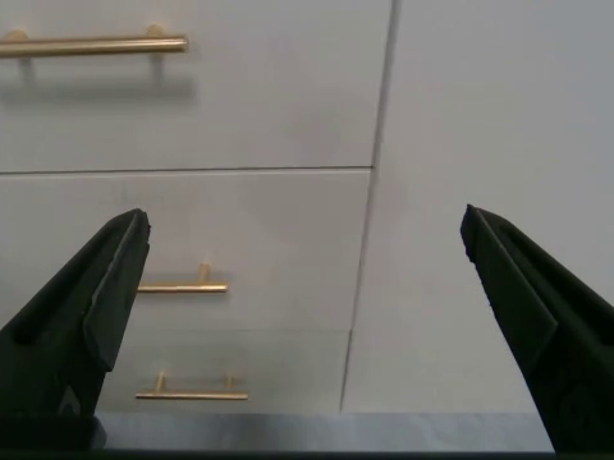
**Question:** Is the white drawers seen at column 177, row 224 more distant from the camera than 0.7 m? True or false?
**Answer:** False

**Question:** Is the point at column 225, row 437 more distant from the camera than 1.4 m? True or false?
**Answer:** False

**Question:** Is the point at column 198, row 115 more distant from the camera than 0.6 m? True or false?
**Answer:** False

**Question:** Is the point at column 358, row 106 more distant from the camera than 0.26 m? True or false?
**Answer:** True

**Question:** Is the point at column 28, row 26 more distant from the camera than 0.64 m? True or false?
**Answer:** False

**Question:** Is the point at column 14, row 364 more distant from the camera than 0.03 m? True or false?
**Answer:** True

